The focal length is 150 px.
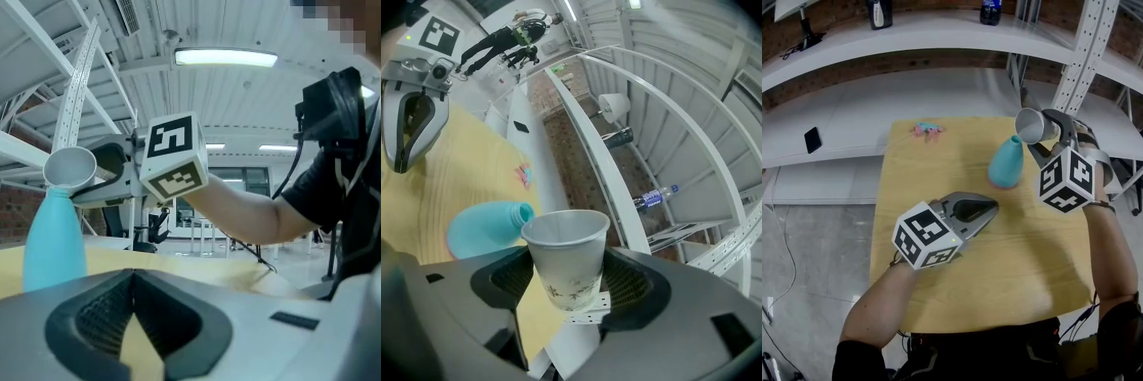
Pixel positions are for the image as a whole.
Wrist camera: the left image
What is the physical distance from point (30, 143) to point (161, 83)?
2.158 meters

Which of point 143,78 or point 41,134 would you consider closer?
point 41,134

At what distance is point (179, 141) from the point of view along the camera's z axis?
164mm

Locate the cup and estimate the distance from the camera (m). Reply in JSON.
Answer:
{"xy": [72, 166], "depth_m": 0.186}

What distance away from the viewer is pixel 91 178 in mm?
178

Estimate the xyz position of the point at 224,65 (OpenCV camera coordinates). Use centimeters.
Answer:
(53.8, -156.1, 174.2)

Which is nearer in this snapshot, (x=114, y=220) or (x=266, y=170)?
(x=114, y=220)

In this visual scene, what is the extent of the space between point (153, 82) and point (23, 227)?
2562mm

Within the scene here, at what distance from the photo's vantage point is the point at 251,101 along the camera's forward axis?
9.399ft

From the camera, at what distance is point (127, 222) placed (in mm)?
2066

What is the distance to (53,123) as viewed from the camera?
70.0 cm

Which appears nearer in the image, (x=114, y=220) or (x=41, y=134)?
(x=41, y=134)

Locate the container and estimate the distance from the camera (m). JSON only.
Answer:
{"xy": [55, 245], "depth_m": 0.113}

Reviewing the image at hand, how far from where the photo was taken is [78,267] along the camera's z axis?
0.135 metres

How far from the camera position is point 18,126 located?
0.547m

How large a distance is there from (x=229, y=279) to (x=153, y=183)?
0.239 metres

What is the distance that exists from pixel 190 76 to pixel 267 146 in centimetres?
326.0

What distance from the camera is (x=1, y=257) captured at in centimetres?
13.7

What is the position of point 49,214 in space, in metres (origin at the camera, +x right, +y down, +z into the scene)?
(-0.144, 0.026, 0.115)
